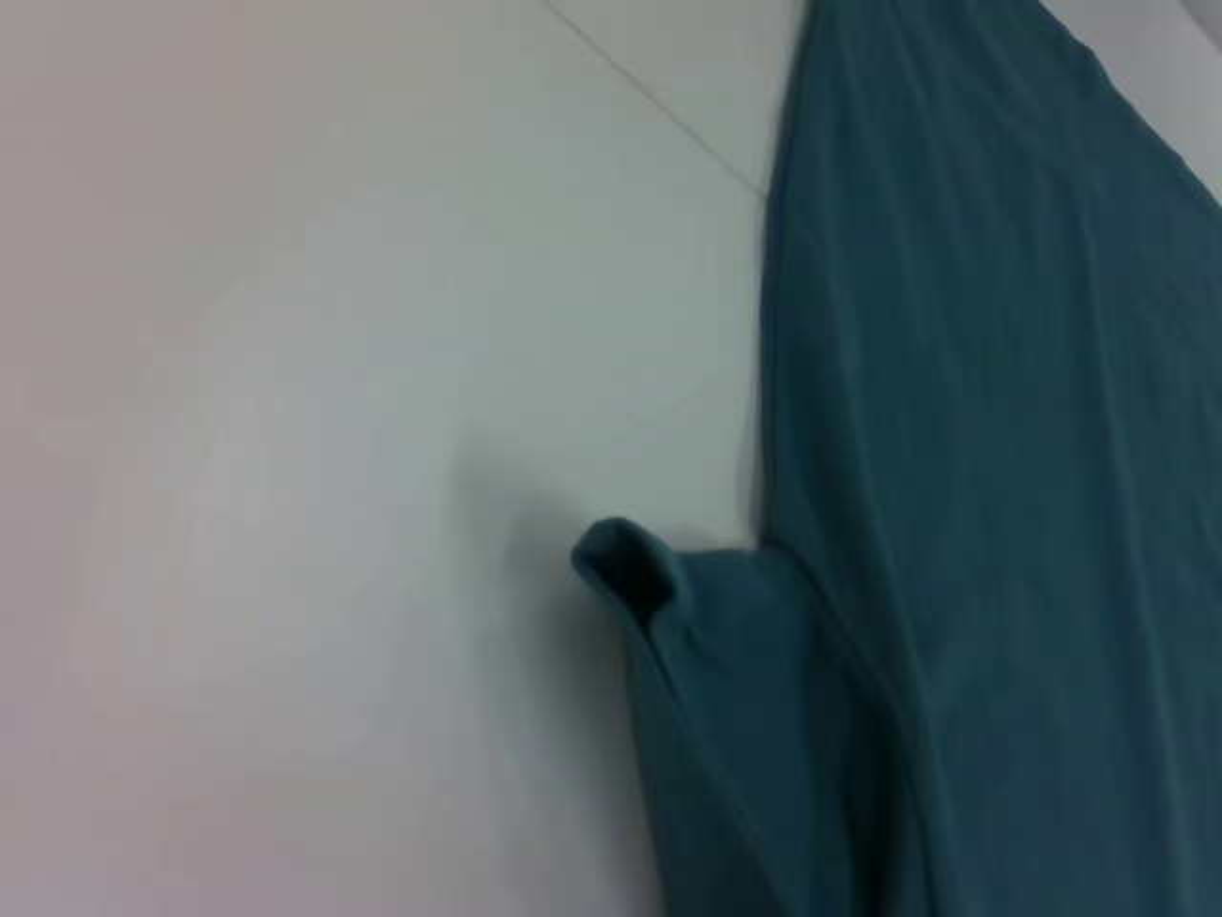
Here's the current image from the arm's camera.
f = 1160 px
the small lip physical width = 1 inch.
